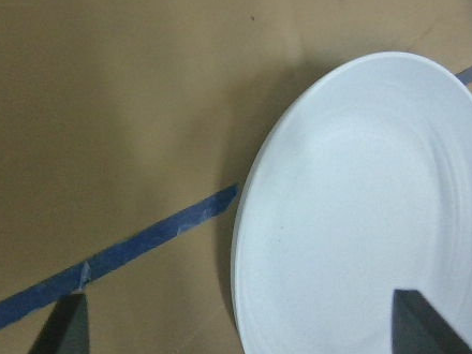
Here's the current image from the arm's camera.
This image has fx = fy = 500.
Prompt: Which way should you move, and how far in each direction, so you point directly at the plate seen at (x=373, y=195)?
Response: 87 mm to the right and 4 mm up

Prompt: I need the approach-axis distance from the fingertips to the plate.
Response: 124 mm

